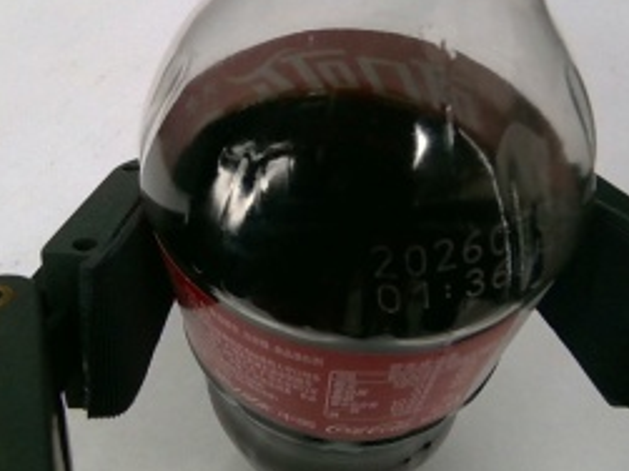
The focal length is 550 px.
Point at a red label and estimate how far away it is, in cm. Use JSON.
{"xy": [342, 394], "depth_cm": 7.5}
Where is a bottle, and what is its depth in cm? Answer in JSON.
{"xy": [369, 154], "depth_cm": 6.7}
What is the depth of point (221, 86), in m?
0.07
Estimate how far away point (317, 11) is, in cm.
6.8
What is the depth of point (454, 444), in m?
0.17
